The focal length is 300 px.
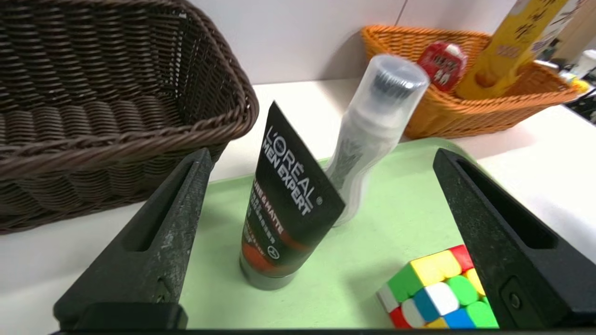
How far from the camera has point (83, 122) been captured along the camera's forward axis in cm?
28.5

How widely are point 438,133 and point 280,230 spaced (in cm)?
30.6

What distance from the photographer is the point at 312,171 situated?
0.153m

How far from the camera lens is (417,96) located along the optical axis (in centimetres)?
18.7

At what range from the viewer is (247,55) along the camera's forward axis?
1.237 feet

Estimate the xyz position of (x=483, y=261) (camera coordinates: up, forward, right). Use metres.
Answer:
(-0.029, 0.089, 0.056)

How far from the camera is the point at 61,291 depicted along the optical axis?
0.197 m

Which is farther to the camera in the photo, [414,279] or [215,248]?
[215,248]

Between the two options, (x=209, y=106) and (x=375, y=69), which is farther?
(x=209, y=106)

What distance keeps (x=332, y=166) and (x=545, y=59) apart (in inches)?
62.92

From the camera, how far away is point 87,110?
29.5 cm

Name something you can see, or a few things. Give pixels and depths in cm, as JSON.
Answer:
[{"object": "dark tube", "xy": [284, 218], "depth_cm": 16.9}]

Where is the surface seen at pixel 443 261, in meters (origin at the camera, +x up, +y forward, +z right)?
(-0.067, 0.208, 0.104)

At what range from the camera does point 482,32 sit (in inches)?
20.02

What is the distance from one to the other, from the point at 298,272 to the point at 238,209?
3.00 inches

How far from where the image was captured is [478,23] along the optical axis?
0.531 m

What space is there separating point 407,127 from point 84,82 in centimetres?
37.0

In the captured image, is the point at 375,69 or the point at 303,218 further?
the point at 375,69
